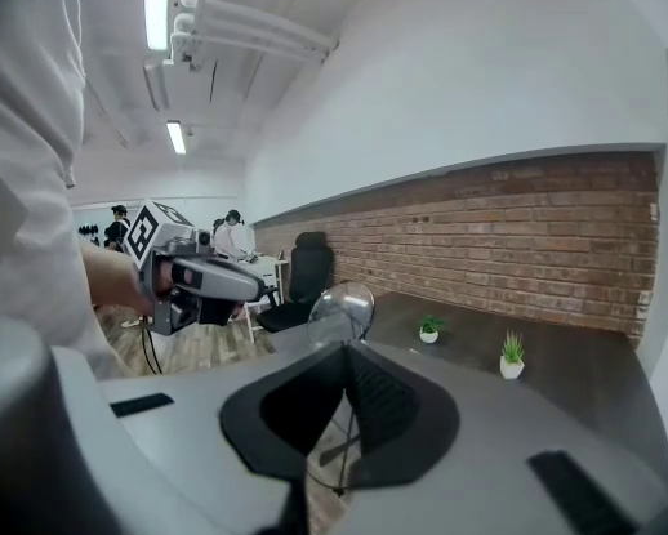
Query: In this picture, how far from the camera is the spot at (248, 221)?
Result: 4.49 metres
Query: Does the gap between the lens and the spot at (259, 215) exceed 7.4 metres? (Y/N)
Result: N
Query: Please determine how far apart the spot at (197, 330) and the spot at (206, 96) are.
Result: 3.29 metres
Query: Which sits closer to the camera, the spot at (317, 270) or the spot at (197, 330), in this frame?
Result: The spot at (317, 270)
